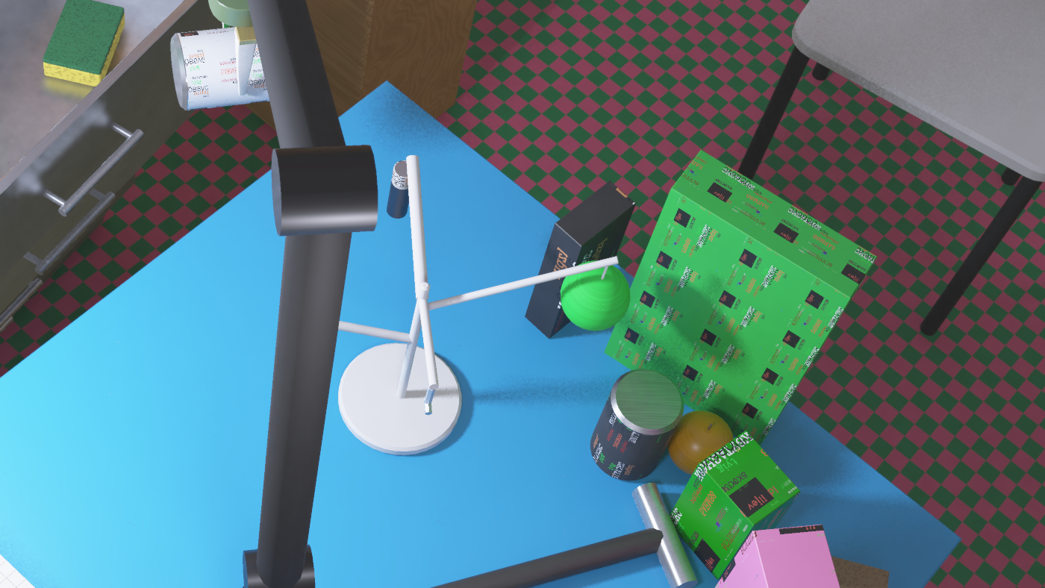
What's the distance to the point at column 292, row 22 from the camera position in m?

1.20

distance camera the box @ column 731, row 501
Report lengths in m.

1.63

In this image, is the ball @ column 596, row 298 over 1 meter away from the camera?

Yes.

For this image, determine the depth of the battery @ column 398, row 192. Report lengths in m.

1.69

Which one is less deep in the scene, the point at column 769, row 389 or the point at column 1044, row 342?

point at column 769, row 389

